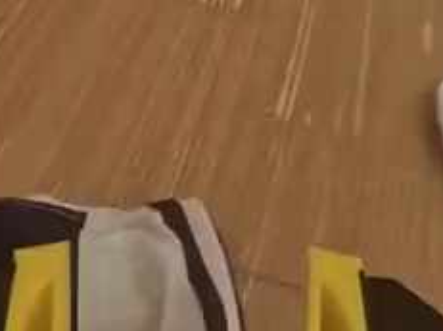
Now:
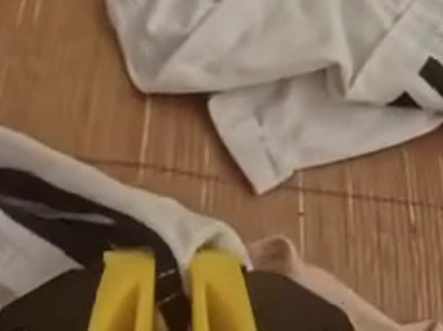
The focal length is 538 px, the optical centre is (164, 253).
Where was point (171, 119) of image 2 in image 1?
out of view
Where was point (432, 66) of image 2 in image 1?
out of view
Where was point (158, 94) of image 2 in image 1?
out of view
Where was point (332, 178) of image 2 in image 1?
out of view
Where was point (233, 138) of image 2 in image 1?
out of view
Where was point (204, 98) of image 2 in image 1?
out of view
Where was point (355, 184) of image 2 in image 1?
out of view
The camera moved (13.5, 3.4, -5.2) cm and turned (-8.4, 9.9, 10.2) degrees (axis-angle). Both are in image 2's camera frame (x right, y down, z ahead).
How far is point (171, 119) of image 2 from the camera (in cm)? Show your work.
Match in image 1: out of view, so can't triangulate
Estimated depth ≈ 33.7 cm
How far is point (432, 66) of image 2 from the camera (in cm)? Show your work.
Match in image 1: out of view, so can't triangulate
Estimated depth ≈ 32.0 cm
